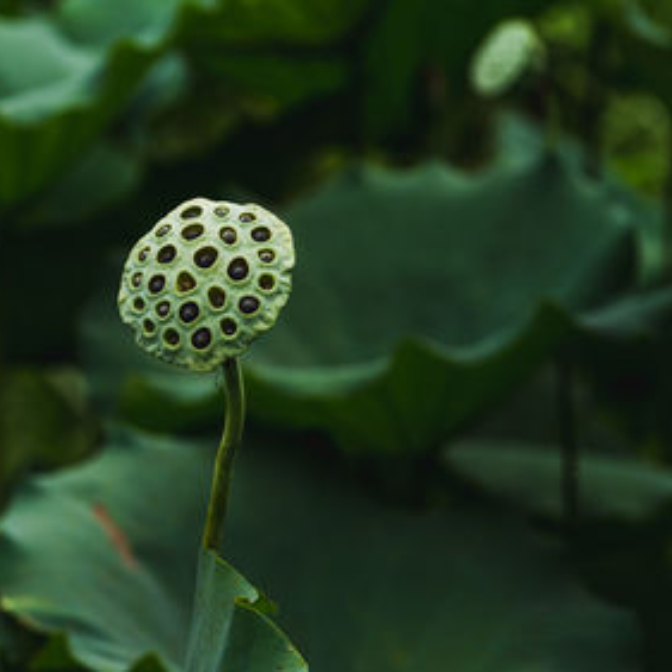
Estimate the distance between the camera and the large green leaf at <405, 304>. Use centimetres.
182 centimetres
